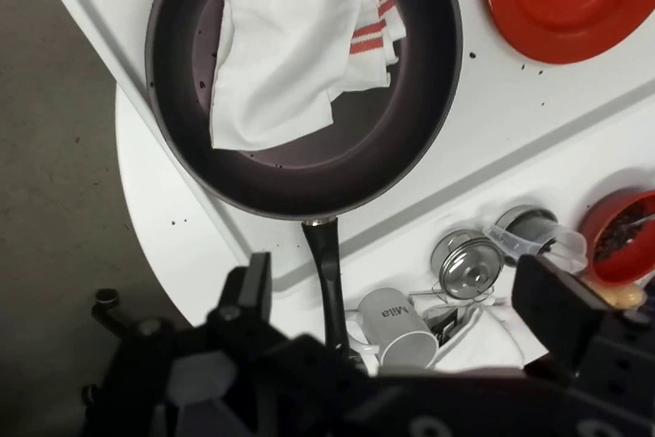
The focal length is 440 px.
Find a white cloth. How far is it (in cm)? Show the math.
Pixel: (284, 47)
Endpoints: (216, 66), (338, 79)
Size in pixels = sqrt((338 - 216)^2 + (79 - 66)^2) = 123 px
Physical size ≈ 12.1 cm
Distance = focal length * physical size / size in pixels = 440 * 12.1 / 123 = 43.3 cm
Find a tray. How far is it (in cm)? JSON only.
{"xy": [529, 107], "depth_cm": 56.1}
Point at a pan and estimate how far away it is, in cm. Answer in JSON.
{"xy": [302, 181], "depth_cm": 50.5}
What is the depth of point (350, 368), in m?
0.089
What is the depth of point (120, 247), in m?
1.256
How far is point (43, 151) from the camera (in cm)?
111.1
